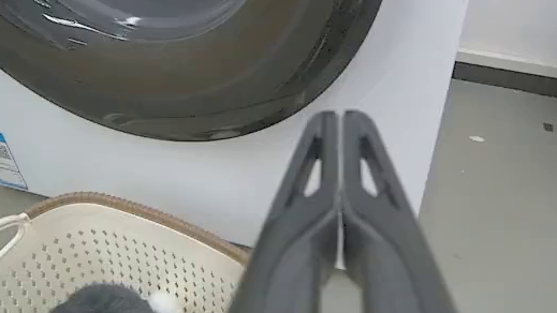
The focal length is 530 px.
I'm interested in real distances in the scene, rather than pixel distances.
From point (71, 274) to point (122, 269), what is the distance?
56 mm

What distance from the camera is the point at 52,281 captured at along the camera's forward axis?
0.631 meters

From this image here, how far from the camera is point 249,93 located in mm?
471

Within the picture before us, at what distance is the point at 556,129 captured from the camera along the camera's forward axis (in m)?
0.900

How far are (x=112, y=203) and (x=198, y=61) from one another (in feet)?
0.694

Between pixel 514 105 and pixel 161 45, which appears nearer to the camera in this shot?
pixel 161 45

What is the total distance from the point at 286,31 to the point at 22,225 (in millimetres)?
361

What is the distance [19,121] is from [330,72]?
43.6 centimetres

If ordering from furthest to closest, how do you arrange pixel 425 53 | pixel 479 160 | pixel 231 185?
pixel 479 160
pixel 231 185
pixel 425 53

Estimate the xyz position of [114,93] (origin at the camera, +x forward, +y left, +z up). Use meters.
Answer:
(0.532, 0.162, 0.064)

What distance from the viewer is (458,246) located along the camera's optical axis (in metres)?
0.729

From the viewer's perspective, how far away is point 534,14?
86.1cm

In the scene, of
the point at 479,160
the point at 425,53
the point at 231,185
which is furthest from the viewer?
the point at 479,160

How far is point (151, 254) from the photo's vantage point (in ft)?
2.037

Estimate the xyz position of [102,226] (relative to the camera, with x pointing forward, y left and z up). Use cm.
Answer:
(62.1, 19.6, -7.6)

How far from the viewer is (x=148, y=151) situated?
24.75 inches

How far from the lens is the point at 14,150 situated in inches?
28.22

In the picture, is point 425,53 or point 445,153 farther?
point 445,153

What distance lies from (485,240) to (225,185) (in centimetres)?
37.7

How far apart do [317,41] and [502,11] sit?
0.615 metres

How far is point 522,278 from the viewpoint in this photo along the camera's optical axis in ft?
2.255

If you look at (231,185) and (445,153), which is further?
(445,153)

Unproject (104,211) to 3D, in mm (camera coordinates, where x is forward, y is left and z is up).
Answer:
(608, 190, -58)
